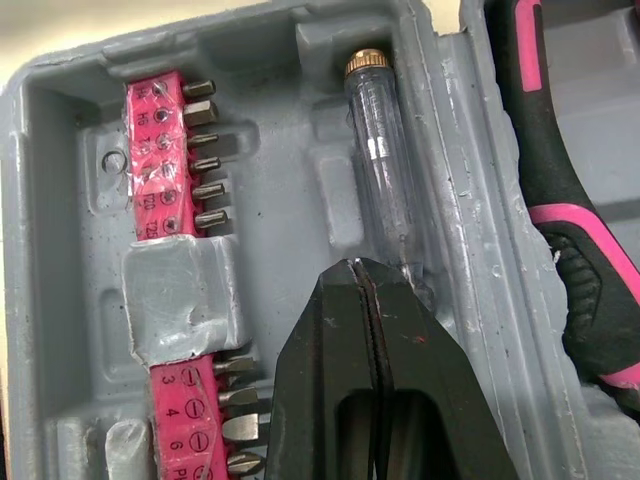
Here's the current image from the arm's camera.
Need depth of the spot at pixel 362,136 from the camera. Roughly 105 millimetres.
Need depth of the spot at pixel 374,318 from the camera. Roughly 72 millimetres.
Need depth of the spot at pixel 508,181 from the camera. Roughly 92 millimetres.
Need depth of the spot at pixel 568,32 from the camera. Roughly 104 millimetres.
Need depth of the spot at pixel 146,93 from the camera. Roughly 107 millimetres.
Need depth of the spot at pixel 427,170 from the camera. Roughly 96 millimetres.
